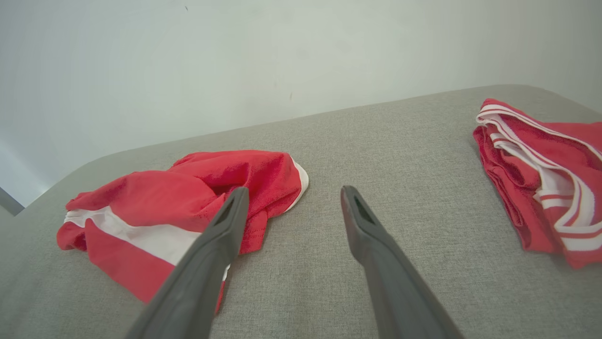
Give the depth of the surface at [526, 195] relative to the camera.
A: 15.4 inches
B: 7.5 inches
B
Which is at less depth: the surface at [195, 168] or the surface at [375, 71]?
A: the surface at [195, 168]
B: the surface at [375, 71]
A
Is the surface at [358, 51] at less than 10 inches from the camera?
A: No
B: Yes
A
I'd like to know which is nearer the camera: the surface at [452, 253] or the surface at [236, 160].
A: the surface at [452, 253]
B: the surface at [236, 160]
A
depth of the surface at [176, 194]
A: 8.5 inches
B: 17.4 inches
C: 24.8 inches
D: 12.1 inches
A
Between the surface at [452, 253] and the surface at [526, 195], how far is it?
A: 1.7 inches
B: 7.0 inches
C: 3.4 inches
D: 0.8 inches
C
If you measured straight from the surface at [236, 160] to the surface at [176, 194] with a ruler, what would you get?
A: 0.9 inches
B: 1.5 inches
C: 2.5 inches
C
